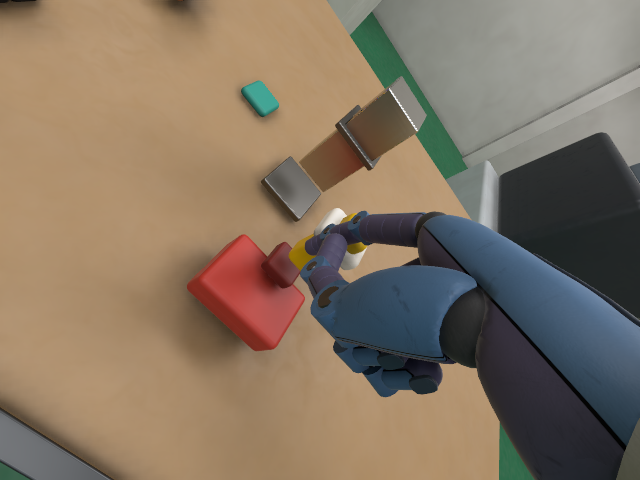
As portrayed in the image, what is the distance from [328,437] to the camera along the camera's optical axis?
0.357m

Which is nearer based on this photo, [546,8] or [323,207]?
[323,207]

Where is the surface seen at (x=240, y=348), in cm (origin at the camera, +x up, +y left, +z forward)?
(-11.7, 8.6, 32.0)

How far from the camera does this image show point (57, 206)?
0.255 m

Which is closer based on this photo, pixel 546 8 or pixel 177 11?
pixel 177 11

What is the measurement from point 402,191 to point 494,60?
11.100 ft

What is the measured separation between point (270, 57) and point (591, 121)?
3941mm

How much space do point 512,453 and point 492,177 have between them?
2072mm

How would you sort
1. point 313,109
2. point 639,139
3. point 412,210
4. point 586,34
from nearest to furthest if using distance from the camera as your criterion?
1. point 313,109
2. point 412,210
3. point 586,34
4. point 639,139

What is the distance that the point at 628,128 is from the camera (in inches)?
116.94

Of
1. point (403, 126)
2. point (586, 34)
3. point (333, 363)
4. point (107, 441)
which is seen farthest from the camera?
point (586, 34)

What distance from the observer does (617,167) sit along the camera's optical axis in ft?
5.109

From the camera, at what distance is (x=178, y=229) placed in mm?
317

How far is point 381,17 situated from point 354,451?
13.171 feet

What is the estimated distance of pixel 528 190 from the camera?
1905 mm

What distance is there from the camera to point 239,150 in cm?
40.6

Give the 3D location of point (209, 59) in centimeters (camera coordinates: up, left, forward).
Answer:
(25.6, 15.7, 42.2)

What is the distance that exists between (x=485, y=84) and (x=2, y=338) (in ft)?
13.291

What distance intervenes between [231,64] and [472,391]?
2.447 feet

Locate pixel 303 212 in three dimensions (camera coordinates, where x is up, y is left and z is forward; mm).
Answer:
(39, 24, 424)

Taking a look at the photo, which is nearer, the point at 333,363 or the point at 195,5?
the point at 333,363

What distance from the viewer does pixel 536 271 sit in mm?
76

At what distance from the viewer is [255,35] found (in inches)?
20.05
